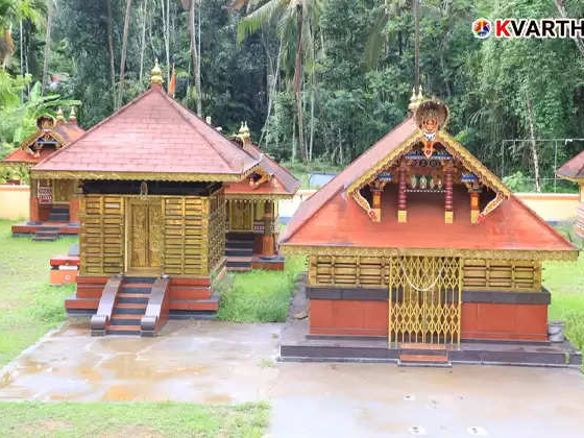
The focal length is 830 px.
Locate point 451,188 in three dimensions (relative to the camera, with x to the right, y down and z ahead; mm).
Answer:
(2496, -483, 13041)

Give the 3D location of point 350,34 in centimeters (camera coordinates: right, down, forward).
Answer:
(284, -888, 4017)

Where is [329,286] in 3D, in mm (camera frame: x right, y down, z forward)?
(593, 1078, 13351)

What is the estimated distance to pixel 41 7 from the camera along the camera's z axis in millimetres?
40453

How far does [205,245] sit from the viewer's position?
619 inches

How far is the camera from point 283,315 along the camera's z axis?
15646 mm

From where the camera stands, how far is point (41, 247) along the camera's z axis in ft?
78.5

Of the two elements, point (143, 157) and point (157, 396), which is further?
point (143, 157)

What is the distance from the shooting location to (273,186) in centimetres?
2032

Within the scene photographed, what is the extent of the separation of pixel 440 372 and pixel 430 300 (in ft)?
4.29

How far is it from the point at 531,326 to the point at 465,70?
26.0m

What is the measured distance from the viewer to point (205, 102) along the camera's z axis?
43.4 metres

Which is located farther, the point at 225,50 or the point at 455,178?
the point at 225,50

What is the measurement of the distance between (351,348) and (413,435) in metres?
3.08

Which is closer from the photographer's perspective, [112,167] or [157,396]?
[157,396]

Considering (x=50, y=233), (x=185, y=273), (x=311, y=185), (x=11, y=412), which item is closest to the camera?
(x=11, y=412)

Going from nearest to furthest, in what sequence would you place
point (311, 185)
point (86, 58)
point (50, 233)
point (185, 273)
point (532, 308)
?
point (532, 308) → point (185, 273) → point (50, 233) → point (311, 185) → point (86, 58)

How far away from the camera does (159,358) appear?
13.1m

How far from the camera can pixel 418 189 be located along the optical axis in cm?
1328

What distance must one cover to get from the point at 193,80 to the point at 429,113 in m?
30.9

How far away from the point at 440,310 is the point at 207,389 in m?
3.96

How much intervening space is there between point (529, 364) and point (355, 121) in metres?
28.7

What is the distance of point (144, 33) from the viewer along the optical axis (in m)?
41.2
